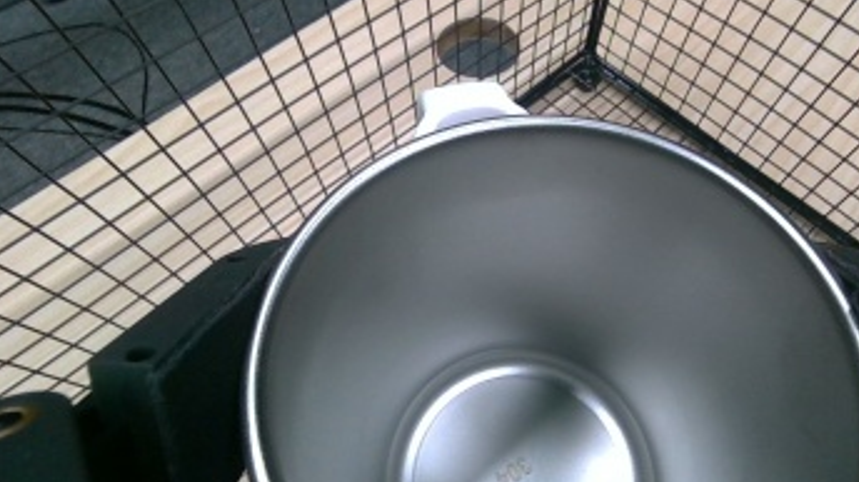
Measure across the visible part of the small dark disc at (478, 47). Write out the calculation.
Physical span ≈ 4.6 cm
Endpoints: (438, 39), (514, 54)
Apparent span = √((514 - 438)² + (54 - 39)²) = 77 px
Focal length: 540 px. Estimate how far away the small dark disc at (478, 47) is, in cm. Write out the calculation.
Distance from the camera = focal length × physical span / apparent span = 540 × 4.6 / 77 = 32.3 cm
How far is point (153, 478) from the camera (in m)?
0.060
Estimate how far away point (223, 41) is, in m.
1.130
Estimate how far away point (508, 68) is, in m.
0.311
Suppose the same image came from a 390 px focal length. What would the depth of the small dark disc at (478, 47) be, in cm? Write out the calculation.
Distance from the camera = focal length × physical span / apparent span = 390 × 4.6 / 77 = 23.3 cm
